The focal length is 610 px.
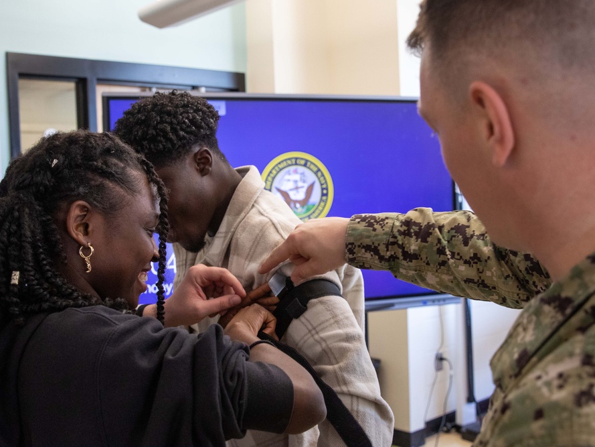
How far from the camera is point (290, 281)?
1.29m

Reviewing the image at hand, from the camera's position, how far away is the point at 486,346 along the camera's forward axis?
427cm

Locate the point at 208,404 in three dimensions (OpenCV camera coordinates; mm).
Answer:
(-133, 271, 911)

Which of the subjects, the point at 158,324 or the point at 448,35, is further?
the point at 158,324

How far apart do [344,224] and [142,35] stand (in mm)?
2986

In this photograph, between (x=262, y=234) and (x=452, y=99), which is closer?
(x=452, y=99)

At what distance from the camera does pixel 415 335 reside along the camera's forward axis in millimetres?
3836

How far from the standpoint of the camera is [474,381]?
13.5ft

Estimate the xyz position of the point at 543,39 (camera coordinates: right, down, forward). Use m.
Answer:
(0.25, -0.19, 0.61)

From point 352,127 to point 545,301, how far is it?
213 centimetres

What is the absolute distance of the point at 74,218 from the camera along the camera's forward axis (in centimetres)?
106

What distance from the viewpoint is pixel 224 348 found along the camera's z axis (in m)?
0.98

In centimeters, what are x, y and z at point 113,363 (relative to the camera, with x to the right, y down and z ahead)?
(-27, 20, 89)

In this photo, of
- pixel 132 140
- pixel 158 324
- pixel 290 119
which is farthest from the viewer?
pixel 290 119

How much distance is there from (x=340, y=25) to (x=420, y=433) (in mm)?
2764

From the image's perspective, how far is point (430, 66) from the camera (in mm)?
708

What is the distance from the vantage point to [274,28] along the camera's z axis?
4.02 m

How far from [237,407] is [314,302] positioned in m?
0.36

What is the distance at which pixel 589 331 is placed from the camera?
52 centimetres

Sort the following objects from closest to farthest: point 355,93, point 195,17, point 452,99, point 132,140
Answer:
point 452,99 → point 132,140 → point 195,17 → point 355,93

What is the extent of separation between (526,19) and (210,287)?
0.93 m

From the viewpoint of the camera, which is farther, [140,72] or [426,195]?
[140,72]

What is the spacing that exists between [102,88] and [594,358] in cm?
370
